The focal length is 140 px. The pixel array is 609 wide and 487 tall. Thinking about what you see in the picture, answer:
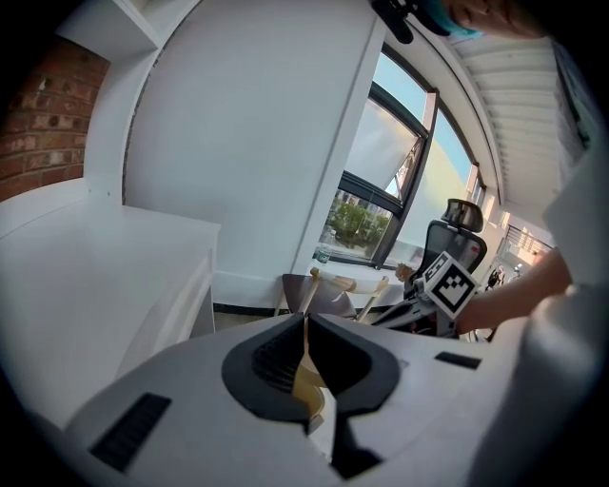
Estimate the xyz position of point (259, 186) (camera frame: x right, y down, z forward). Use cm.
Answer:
(-22.0, -26.5, 64.8)

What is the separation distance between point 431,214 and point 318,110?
6.012ft

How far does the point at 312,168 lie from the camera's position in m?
0.68

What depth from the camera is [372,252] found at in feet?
4.88

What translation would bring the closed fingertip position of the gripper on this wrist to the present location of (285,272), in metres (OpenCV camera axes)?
(-0.127, 0.137, 0.765)

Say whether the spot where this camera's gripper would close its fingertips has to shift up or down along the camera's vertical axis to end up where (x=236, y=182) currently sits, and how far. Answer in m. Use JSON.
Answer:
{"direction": "up", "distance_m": 0.335}

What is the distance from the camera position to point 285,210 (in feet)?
2.38

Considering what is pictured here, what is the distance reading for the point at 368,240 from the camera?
4.616 feet

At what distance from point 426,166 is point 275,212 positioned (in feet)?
5.60

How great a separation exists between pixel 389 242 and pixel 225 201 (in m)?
1.46

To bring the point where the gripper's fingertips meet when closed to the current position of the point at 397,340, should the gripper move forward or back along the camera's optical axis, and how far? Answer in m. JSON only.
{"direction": "back", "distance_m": 0.056}

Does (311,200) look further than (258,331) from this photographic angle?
Yes

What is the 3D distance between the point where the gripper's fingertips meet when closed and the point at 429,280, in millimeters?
194

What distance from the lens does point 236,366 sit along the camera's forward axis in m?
0.04

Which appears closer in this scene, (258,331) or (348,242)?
(258,331)

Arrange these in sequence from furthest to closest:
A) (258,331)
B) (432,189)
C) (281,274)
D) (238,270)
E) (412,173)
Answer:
(432,189), (412,173), (281,274), (238,270), (258,331)

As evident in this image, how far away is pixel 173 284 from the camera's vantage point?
0.537 ft

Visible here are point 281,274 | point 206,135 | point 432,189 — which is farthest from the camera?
point 432,189

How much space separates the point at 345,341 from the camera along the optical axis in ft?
0.21

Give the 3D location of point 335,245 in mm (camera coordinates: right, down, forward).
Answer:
(283, 37, 1322)

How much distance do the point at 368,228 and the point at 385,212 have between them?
0.24 meters

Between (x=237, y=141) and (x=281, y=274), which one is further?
(x=281, y=274)

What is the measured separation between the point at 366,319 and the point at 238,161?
5.193ft

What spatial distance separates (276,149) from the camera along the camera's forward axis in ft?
1.96

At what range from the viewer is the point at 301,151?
0.63 metres

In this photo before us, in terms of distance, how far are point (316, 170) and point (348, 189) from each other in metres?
0.44

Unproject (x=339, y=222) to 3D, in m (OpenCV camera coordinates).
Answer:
(0.298, -0.174, 1.229)
